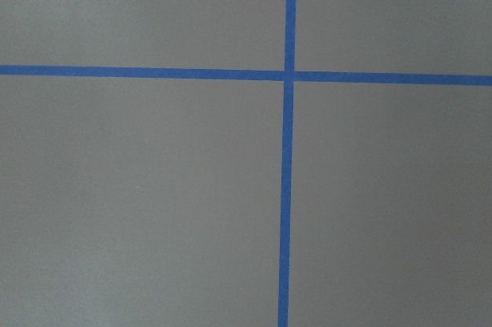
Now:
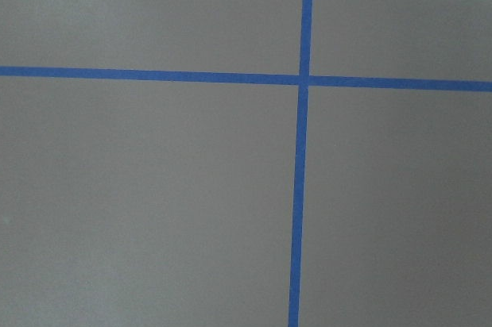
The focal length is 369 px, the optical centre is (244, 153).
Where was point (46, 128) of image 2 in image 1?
[29, 128]
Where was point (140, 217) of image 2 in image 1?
[126, 216]
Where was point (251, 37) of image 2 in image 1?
[236, 33]
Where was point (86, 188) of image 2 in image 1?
[71, 187]
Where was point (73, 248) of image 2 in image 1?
[59, 248]
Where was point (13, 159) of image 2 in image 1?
out of view
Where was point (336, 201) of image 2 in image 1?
[323, 197]
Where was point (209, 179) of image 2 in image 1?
[195, 177]
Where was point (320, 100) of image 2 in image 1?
[306, 95]
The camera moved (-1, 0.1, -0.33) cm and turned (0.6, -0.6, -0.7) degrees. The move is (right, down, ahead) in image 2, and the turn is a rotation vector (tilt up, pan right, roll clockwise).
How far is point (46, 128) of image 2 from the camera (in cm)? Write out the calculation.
In image 1: (29, 128)
Lens distortion: small
Without the rotation = (29, 128) rotated by (-0.6, 0.6, 0.7) degrees = (35, 129)
Parallax in x = 35 - 46 = -11 px
Pixels from centre = 35 - 244 = -209 px
Depth = (focal length * move right - pixels from centre * move ahead) / parallax = (369 * (-1) - (-209) * (-0.33)) / (-11) = (-369 - 68.97) / (-11) = -437.97 / (-11) = 39.8 cm
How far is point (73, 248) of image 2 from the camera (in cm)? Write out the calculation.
In image 1: (59, 248)
Lens distortion: small
Without the rotation = (59, 248) rotated by (-0.6, 0.6, 0.7) degrees = (62, 249)
Parallax in x = 62 - 73 = -11 px
Pixels from centre = 62 - 244 = -182 px
Depth = (focal length * move right - pixels from centre * move ahead) / parallax = (369 * (-1) - (-182) * (-0.33)) / (-11) = (-369 - 60.06) / (-11) = -429.06 / (-11) = 39.0 cm
